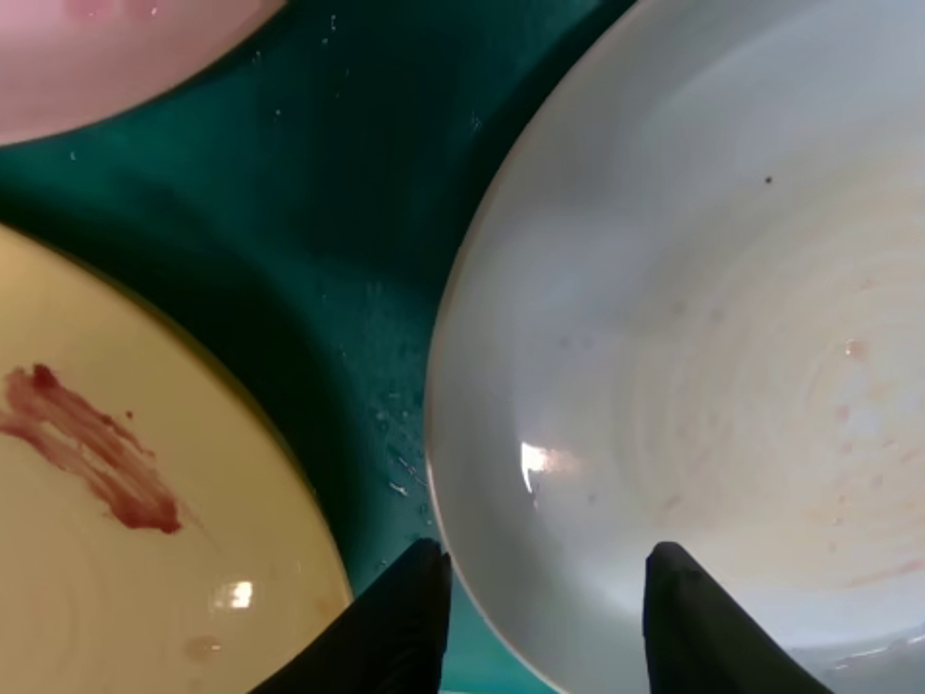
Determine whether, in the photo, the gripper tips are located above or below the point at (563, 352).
below
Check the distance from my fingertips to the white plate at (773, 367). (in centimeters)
6.4
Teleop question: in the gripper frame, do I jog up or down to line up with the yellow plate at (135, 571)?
down
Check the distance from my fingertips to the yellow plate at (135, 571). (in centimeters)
9.4
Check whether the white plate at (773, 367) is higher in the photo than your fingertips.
yes
